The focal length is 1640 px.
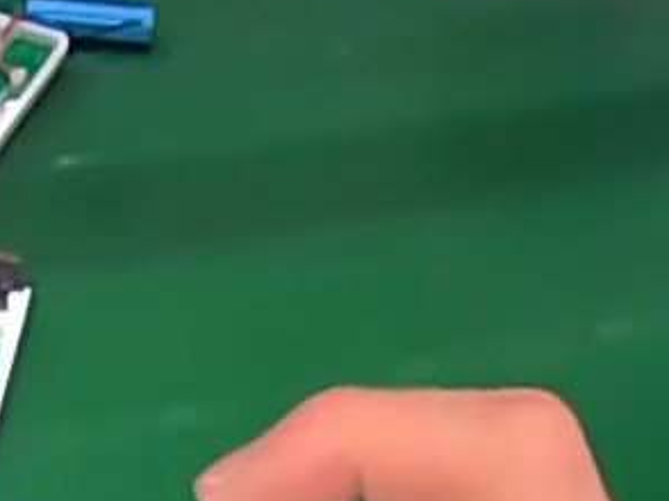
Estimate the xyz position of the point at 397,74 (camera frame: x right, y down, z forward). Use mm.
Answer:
(26, -74, 697)

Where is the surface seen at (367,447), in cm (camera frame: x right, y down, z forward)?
(0.4, 2.3, 18.9)

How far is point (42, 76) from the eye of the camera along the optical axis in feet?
2.04

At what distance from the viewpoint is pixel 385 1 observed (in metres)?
0.73

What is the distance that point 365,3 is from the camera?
73.2cm

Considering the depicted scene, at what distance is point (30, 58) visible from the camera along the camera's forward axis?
0.63m

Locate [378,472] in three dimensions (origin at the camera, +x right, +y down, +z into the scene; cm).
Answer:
(0.5, 2.6, 18.9)

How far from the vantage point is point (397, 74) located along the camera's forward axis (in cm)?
69.7

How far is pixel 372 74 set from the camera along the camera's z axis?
69.6cm

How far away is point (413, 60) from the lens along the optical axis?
2.306 ft

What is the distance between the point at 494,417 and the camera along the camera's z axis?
0.612ft

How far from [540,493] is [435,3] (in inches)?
22.34

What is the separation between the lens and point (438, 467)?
0.19m
